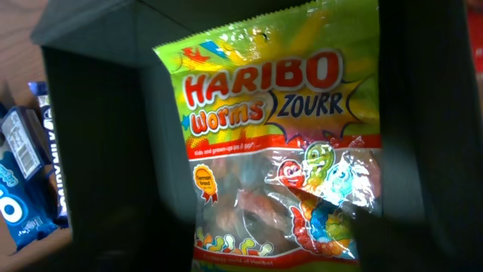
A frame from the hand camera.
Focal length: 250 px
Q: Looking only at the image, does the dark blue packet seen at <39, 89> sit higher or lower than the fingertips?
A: higher
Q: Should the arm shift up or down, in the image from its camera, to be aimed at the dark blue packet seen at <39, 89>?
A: up
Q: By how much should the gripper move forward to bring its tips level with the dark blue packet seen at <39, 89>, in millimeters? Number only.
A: 159
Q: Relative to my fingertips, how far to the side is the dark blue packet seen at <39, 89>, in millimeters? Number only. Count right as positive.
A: -195
